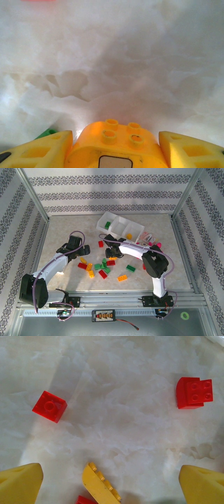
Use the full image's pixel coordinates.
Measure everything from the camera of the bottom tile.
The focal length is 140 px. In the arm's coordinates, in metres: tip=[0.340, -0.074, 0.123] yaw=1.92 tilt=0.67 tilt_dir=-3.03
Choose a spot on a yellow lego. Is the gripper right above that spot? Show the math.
Yellow lego: at (100, 484)
Spot straight below the gripper: (96, 458)
Error right in the image ~ 0.002 m
Error up in the image ~ -0.029 m
Image right, in the arm's axes = (cos(yaw), sin(yaw)) = (cos(1.92), sin(1.92)) = (-0.342, 0.940)
Image up, in the arm's axes = (-sin(yaw), cos(yaw)) = (-0.940, -0.342)
Move = error right * image right + error up * image up = 0.002 * (-0.342, 0.940) + (-0.029) * (-0.940, -0.342) = (0.027, 0.012) m
Goal = tip + move = (0.340, -0.074) + (0.027, 0.012) = (0.367, -0.062) m
Distance to move = sqrt(0.027**2 + 0.012**2) = 0.030 m
Lined up (within 0.02 m)? 0.030 >= 0.02, so no
